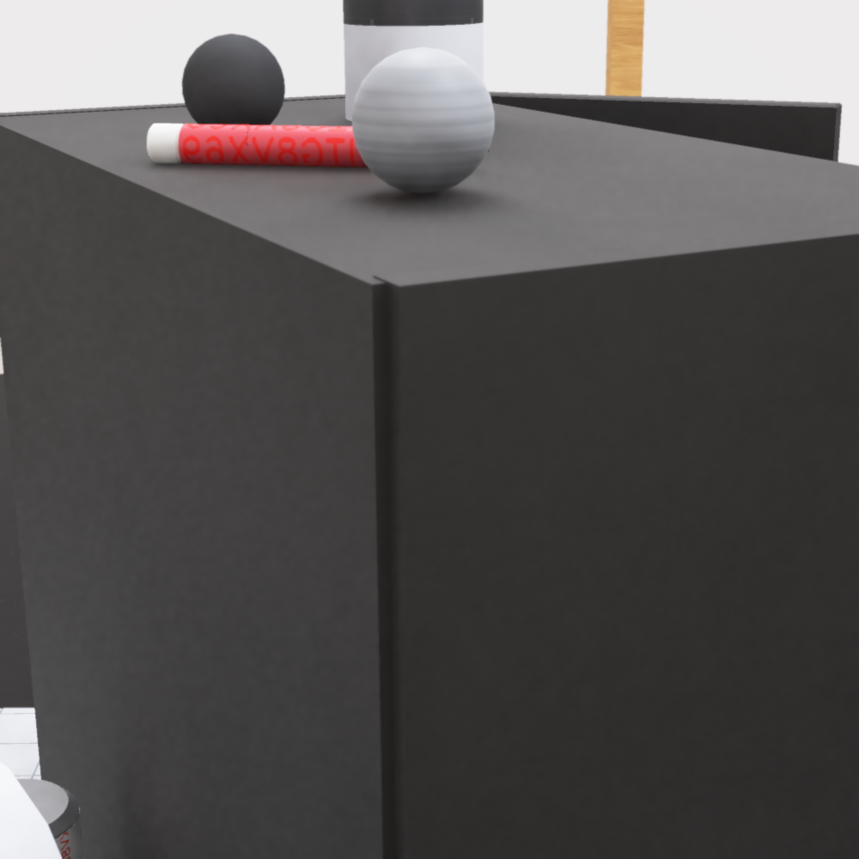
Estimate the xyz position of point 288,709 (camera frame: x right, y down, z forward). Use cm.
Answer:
(-4.0, 7.9, 43.8)

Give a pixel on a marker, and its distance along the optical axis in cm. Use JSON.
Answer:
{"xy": [253, 145], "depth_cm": 52.7}

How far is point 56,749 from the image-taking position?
0.749 metres

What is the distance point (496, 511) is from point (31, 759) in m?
0.646

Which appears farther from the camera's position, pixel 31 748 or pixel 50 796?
pixel 31 748

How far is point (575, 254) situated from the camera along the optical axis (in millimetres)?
375

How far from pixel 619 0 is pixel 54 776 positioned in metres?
2.261

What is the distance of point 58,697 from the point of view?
28.56 inches

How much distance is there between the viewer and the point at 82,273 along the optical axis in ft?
1.884

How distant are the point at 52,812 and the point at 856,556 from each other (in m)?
0.355

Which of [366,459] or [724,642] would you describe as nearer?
[366,459]

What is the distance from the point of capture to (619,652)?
39.9 cm

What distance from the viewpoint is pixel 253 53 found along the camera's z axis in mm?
587

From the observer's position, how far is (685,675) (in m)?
0.412

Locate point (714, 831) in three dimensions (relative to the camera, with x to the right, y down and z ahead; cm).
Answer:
(7.9, 11.2, 43.2)

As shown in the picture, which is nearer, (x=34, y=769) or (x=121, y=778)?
(x=121, y=778)

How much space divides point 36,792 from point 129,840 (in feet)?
0.142

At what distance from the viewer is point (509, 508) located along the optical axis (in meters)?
0.371
